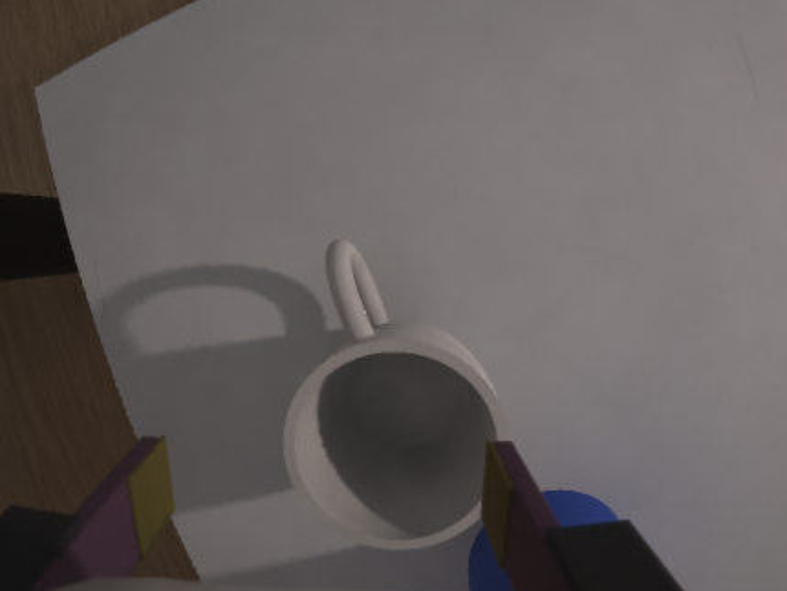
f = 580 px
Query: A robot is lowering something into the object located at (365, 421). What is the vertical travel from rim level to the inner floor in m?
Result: around 0.089 metres
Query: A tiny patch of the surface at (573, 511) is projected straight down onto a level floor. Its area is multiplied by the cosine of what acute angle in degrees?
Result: around 90°
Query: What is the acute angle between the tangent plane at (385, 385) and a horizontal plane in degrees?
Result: around 0°
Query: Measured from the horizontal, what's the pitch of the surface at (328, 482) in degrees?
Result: around 88°
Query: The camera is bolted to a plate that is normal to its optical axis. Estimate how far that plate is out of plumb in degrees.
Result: around 83°
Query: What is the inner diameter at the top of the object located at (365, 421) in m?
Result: around 0.074 metres
